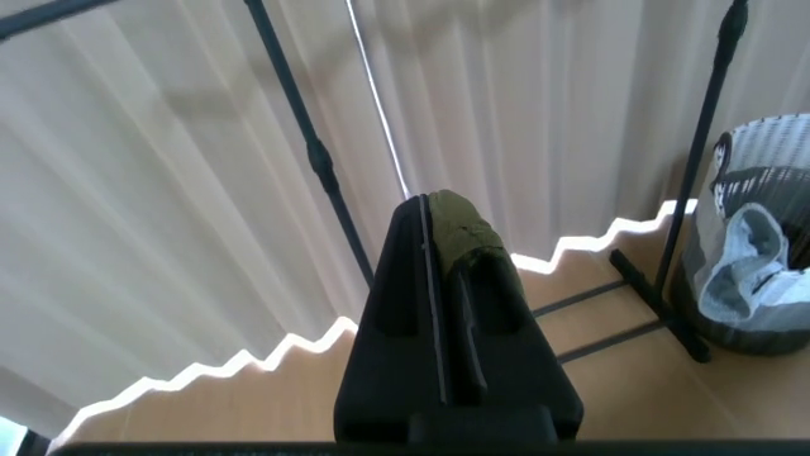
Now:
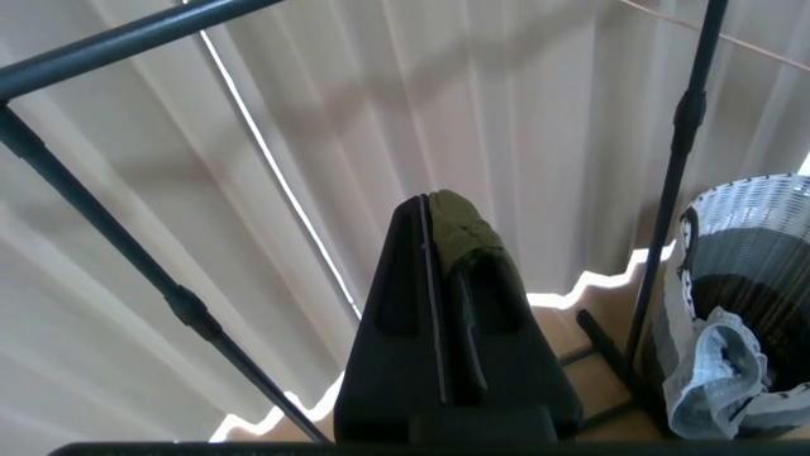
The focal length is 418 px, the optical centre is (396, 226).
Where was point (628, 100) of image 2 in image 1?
[671, 42]
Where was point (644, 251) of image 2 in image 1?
[673, 202]
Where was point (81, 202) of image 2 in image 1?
[274, 46]
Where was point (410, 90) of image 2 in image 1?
[486, 18]
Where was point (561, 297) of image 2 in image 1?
[595, 239]
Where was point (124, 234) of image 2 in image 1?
[292, 83]
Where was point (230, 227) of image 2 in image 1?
[322, 136]
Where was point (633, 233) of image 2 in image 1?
[664, 183]
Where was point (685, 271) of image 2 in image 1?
[717, 185]
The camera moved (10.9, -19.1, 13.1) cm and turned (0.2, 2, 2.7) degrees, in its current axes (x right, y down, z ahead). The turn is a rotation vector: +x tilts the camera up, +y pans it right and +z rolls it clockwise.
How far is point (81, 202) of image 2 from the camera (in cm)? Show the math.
Same point in image 1: (274, 46)
Lens distortion: small
Corrected for the turn = (274, 46) rotated by (-0.2, -2, -2.7) degrees = (250, 52)
Disparity in x = 250 - 81 = 169 px
Pixels from centre = 250 - 396 = -146 px
Depth = (focal length × move right - pixels from centre × move ahead) / disparity = (418 × 10.9 - (-146) × 13.1) / 169 = (4556.2 - (-1912.6)) / 169 = 6468.8 / 169 = 38.3 cm
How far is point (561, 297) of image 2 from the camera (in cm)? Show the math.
Same point in image 1: (595, 239)
Lens distortion: small
Corrected for the turn = (595, 239) rotated by (-0.2, -2, -2.7) degrees = (578, 231)
Disparity in y = 231 - 297 = -66 px
Pixels from centre = 231 - 226 = 5 px
Depth = (focal length × move down - pixels from centre × move ahead) / disparity = (418 × (-19.1) - 5 × 13.1) / (-66) = (-7983.8 - 65.5) / (-66) = -8049.3 / (-66) = 122.0 cm
